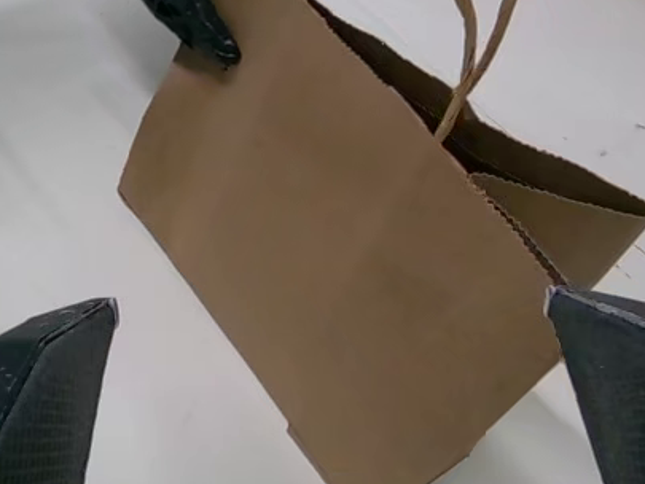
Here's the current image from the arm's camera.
Looking at this photo, what's the depth of the spot at pixel column 128, row 241 (metres)? Answer in JSON.
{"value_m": 0.32}
Tell me: the spot at pixel column 23, row 427 or the spot at pixel column 398, row 210, which is nearer the camera? Answer in JSON.
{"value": "spot at pixel column 23, row 427"}
Please determine whether the spot at pixel column 252, row 182 is closer to the camera than the spot at pixel column 491, row 191. Answer in JSON.
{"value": false}
Where along the depth axis is the spot at pixel column 344, row 209, counting from the camera (metres)? Answer in JSON.
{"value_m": 0.23}
What distance is the spot at pixel column 547, row 198 from the camera at (metres)? Answer in JSON.
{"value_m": 0.20}
what's the real distance the spot at pixel column 398, row 210 to the spot at pixel column 491, row 191
Report lengths in metres. Answer in JSON.
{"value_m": 0.03}
